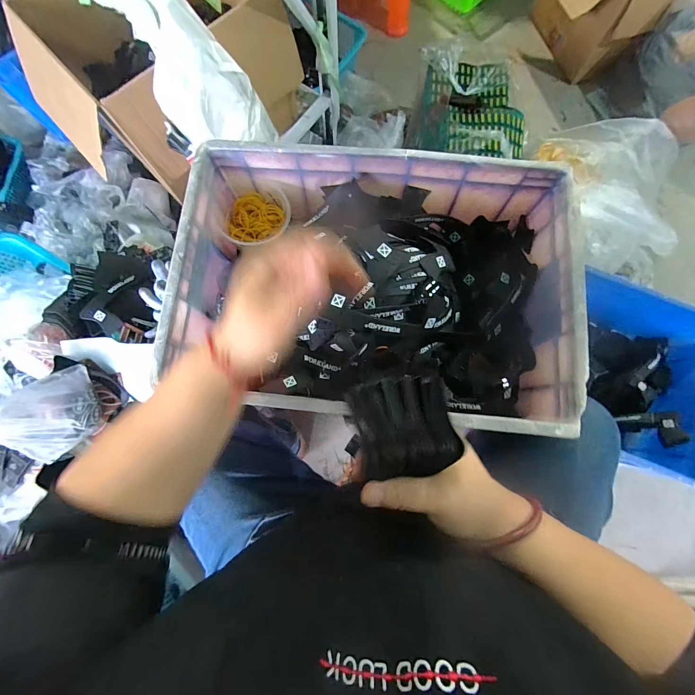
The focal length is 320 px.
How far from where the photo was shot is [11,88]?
0.726 metres

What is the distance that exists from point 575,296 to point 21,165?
4.488 ft

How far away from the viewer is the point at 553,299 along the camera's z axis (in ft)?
1.411

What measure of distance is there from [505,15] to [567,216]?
1.195 m

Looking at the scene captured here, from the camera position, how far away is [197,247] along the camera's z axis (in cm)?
44.6

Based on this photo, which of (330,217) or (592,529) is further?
(330,217)

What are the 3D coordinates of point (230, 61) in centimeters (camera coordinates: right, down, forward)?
(-16.1, -39.5, 44.5)

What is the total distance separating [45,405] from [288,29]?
85.0cm

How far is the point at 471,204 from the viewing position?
50.6 cm

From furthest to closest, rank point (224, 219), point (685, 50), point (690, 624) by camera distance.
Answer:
point (685, 50) → point (224, 219) → point (690, 624)

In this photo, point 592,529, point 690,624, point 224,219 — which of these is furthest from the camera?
point 224,219

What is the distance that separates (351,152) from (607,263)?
0.693 m

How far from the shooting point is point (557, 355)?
0.412 m

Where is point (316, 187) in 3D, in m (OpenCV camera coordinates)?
(-0.048, -0.248, 0.501)

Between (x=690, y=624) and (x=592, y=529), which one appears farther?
(x=592, y=529)

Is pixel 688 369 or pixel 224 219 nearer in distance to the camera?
pixel 224 219

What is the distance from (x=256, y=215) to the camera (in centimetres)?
50.3

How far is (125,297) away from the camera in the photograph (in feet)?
1.955

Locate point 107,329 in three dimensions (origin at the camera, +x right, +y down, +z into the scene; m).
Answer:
(-0.431, -0.032, 0.579)

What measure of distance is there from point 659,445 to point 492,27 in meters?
1.407

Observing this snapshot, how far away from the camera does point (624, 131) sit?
0.793 meters

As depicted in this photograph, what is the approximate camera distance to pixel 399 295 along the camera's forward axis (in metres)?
0.418
